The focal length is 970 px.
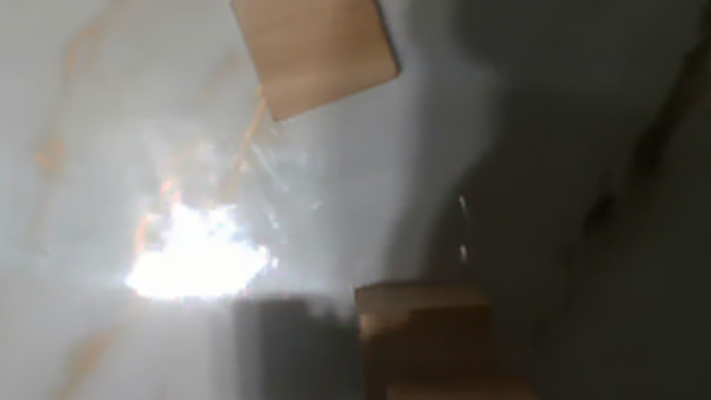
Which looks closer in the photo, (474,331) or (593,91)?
(474,331)

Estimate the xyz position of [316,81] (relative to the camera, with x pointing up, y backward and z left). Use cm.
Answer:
(2.7, -21.8, 0.9)

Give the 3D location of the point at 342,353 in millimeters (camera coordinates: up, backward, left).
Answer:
(-40, -252, 3)

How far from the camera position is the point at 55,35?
0.796 ft

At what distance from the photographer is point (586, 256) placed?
254 millimetres

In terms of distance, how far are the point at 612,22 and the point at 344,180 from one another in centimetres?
7.8

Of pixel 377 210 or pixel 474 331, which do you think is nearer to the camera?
pixel 474 331

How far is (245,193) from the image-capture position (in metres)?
0.248

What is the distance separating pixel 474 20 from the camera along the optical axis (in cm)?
24.9

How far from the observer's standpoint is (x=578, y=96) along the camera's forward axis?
0.251 metres

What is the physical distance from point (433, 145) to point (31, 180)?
0.337ft

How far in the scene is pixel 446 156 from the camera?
0.821 feet

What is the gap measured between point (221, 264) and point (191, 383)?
0.104 feet

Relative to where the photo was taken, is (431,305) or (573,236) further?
(573,236)

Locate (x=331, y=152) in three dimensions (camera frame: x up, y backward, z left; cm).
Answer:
(1.2, -24.8, 0.6)

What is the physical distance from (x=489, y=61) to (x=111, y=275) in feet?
0.363

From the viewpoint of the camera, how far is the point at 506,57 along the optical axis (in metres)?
0.250

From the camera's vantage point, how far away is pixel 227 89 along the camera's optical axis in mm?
246

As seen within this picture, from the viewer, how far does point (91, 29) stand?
0.243 meters

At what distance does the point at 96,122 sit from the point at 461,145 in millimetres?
93
